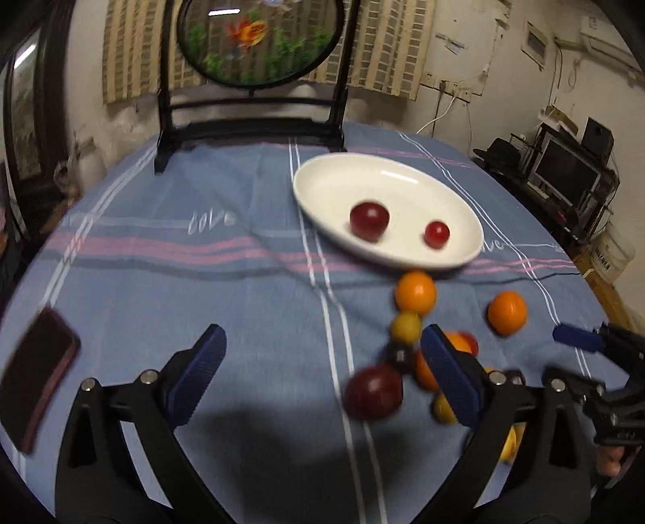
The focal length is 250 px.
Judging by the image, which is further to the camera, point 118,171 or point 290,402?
point 118,171

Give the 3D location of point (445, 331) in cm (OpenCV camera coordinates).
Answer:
(11.3, 6.9, 19.9)

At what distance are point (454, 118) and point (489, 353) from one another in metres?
1.313

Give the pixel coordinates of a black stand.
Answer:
(258, 40)

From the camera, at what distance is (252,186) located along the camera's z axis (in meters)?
0.318

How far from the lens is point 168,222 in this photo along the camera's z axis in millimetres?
249

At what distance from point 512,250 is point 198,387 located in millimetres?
406

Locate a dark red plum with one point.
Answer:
[368, 218]

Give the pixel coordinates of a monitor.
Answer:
[564, 169]

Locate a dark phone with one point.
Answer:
(36,379)

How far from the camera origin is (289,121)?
1.393 feet

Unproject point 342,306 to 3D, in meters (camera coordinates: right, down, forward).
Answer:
(0.016, 0.042, 0.202)

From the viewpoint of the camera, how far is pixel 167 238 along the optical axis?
0.231 meters

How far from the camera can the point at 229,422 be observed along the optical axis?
12.3 cm

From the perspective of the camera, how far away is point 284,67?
13.60 inches

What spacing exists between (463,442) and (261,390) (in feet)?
0.505

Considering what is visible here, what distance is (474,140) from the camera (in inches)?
44.34

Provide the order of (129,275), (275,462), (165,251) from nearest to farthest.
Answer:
(275,462) < (129,275) < (165,251)

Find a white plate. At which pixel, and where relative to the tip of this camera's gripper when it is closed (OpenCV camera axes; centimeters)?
(330, 177), offset (1.2, -14.6, 21.2)

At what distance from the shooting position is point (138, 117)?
2.604 feet

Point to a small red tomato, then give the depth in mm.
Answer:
(437, 234), 258 mm

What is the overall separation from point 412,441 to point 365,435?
34 mm

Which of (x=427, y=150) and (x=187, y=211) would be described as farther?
(x=427, y=150)
